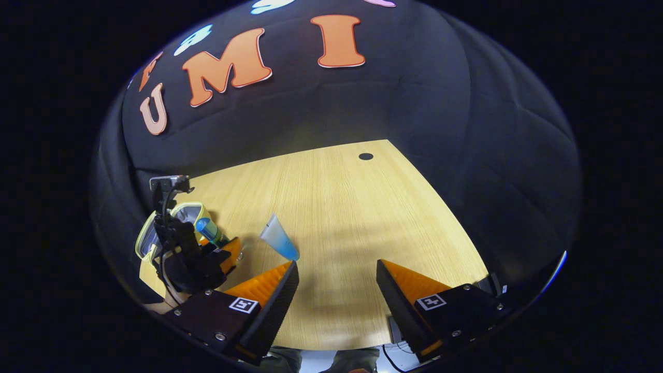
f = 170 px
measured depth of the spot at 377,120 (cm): 57.9
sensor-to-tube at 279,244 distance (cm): 24.1
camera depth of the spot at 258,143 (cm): 60.9
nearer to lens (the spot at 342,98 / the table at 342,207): table at 342,207
